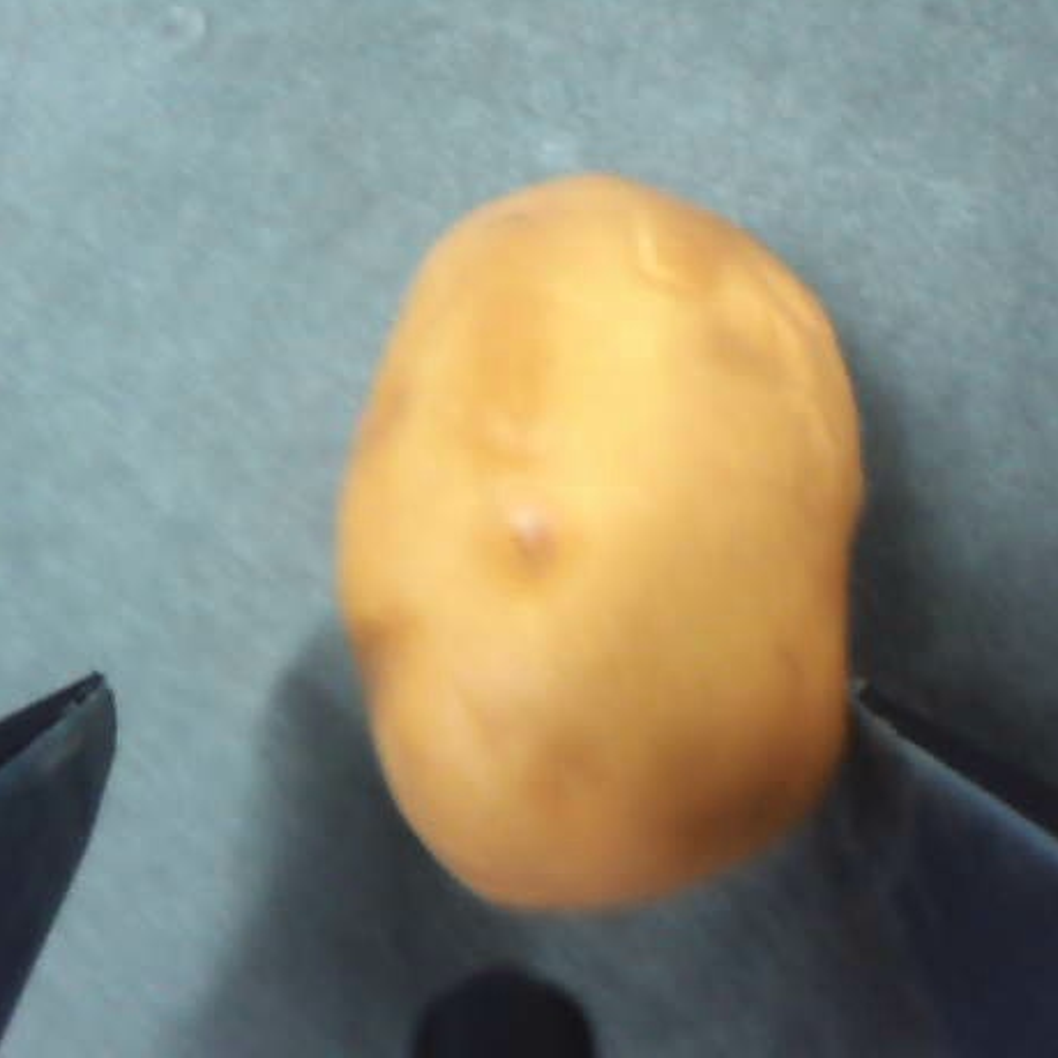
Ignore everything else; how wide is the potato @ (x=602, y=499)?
5.7 cm
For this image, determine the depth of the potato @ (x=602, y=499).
10.1 cm
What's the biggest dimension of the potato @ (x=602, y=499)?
8.4 cm
